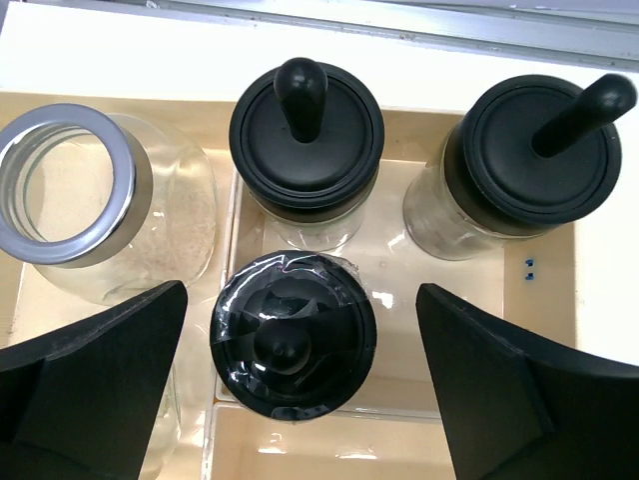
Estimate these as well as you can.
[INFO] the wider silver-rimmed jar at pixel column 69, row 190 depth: 26 cm.
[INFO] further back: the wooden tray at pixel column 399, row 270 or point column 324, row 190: The wooden tray at pixel column 399, row 270.
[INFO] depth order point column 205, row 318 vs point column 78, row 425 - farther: Point column 205, row 318.
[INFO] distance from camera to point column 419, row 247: 25 cm.
